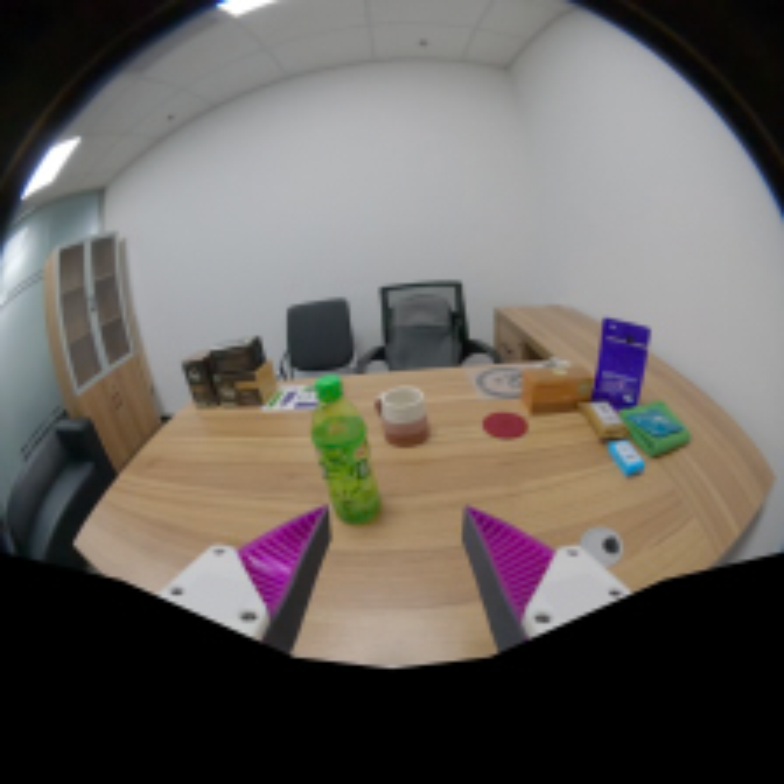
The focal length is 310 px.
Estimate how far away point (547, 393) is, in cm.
54.3
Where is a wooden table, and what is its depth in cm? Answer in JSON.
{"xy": [211, 502], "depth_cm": 42.6}
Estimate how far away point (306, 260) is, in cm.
173.5
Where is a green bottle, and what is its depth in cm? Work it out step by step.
Location: (344, 463)
Opposite edges: (319, 455), (367, 445)
Size in pixels = sqrt((367 - 319)^2 + (455 - 445)^2) = 49 px
Actual size: about 5.6 cm
Distance = focal length * actual size / size in pixels = 310 * 5.6 / 49 = 35.4 cm
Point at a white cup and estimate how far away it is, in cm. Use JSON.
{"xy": [404, 414], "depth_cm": 50.6}
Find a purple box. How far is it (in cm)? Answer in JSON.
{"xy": [621, 358], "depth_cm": 50.5}
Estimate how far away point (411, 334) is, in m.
1.33
